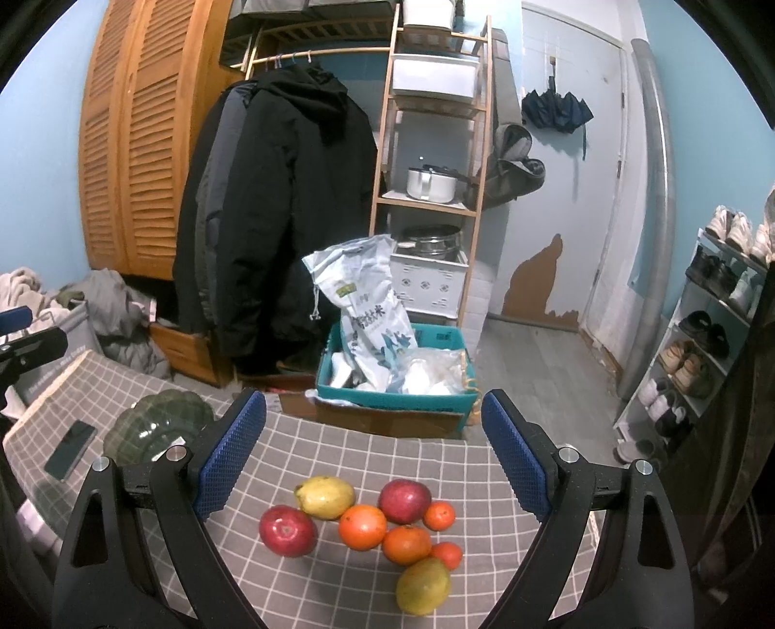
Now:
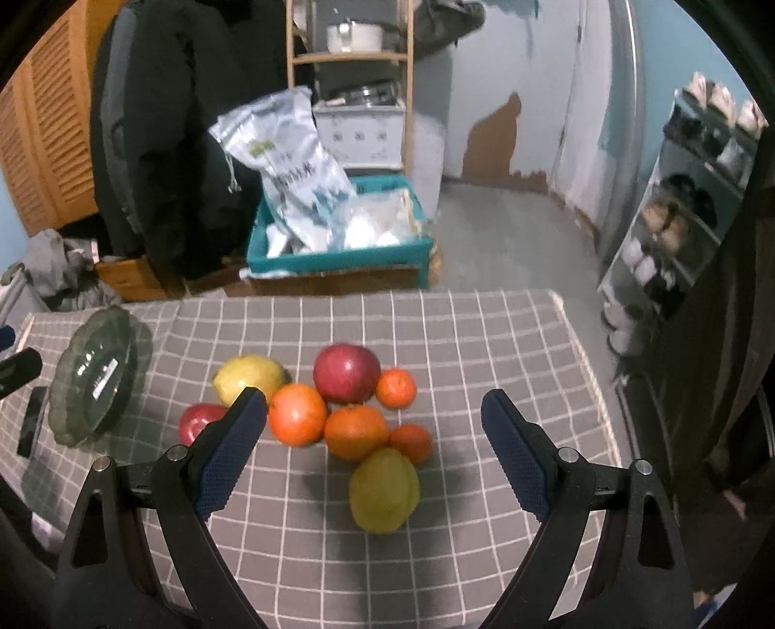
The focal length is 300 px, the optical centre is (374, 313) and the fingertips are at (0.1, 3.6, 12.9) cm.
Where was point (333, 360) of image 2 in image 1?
[400, 492]
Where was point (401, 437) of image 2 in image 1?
[440, 550]
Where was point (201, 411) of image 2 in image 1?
[287, 514]
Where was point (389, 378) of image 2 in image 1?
[437, 508]
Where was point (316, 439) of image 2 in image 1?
[374, 545]
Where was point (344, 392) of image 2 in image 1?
[404, 516]
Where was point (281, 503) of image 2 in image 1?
[336, 588]
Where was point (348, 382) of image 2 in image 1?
[409, 509]
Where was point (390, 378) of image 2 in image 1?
[438, 508]
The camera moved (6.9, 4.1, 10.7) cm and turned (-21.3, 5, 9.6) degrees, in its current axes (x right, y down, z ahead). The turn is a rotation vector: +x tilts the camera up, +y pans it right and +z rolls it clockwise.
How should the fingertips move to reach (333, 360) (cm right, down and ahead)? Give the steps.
Match in image 1: (400, 492)
Lens distortion: too large to triangulate
Estimated depth: about 28.9 cm
Right of the camera: about -4.1 cm
Down from the camera: about 4.7 cm
Offset = (right, down, depth) - fingertips = (-4.1, 4.7, 28.9) - (0.1, 3.6, 12.9) = (-4.2, 1.1, 16.0) cm
Between the fingers? no
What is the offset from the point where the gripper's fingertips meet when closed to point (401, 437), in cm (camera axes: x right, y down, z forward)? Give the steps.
Match in image 1: (440, 550)
Lens distortion: too large to triangulate
Estimated depth: about 26.9 cm
Right of the camera: about 2.6 cm
Down from the camera: about 11.9 cm
Offset = (right, down, depth) - fingertips = (2.6, 11.9, 26.9) - (0.1, 3.6, 12.9) = (2.5, 8.3, 14.0) cm
Between the fingers? no
